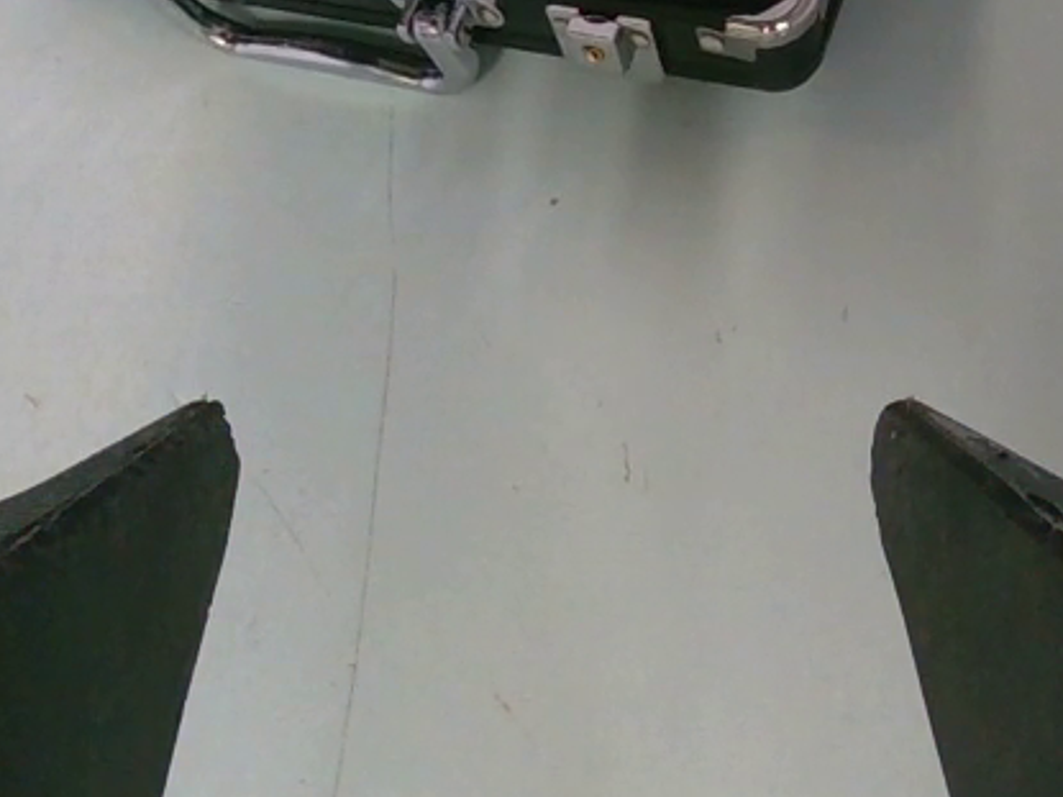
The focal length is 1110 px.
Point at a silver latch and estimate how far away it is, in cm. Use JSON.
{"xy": [608, 44], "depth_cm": 26.9}
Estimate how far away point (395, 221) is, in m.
0.316
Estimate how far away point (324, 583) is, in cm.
28.2
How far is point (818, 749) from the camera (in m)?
0.232
